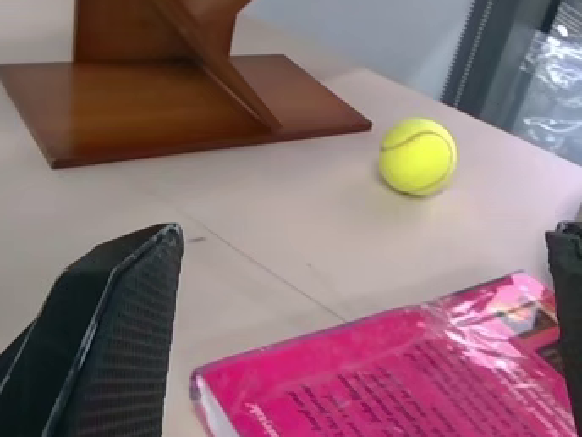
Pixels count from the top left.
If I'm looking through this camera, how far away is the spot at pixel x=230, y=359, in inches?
12.2 in.
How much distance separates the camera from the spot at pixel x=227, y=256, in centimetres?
41.3 cm.
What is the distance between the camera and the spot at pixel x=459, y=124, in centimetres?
68.9 cm.
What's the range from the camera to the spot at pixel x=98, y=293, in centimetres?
7.8 cm.
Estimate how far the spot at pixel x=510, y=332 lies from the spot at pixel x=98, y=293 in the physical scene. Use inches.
12.5 in.
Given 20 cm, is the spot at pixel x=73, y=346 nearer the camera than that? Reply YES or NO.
YES.
